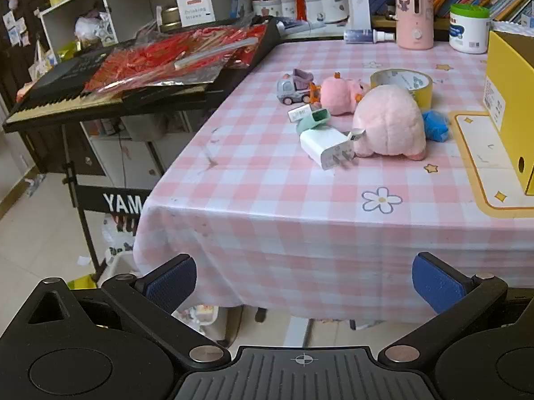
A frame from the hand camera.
### If this photo were printed as a transparency, would the big pink plush at (390,122) appear on the right or left when viewed face-down? Format: JSON
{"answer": "left"}

### From the camera's perspective, is 'to the left of the big pink plush at (390,122)' a wrong description of where the toy truck at (293,86) is? Format: JSON
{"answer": "no"}

